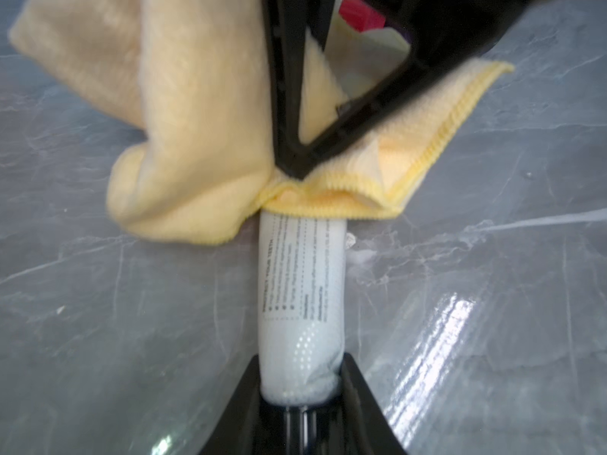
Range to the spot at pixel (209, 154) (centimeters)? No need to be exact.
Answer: 8 centimeters or so.
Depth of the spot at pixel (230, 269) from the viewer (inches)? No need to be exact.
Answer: It's about 5 inches away.
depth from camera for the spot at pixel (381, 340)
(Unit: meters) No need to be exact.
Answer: About 0.10 meters.
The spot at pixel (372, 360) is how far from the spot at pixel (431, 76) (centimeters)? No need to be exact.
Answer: Somewhere around 9 centimeters.
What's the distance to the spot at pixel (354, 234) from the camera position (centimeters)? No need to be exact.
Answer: 12 centimeters from the camera.
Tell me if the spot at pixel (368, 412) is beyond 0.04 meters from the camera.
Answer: yes
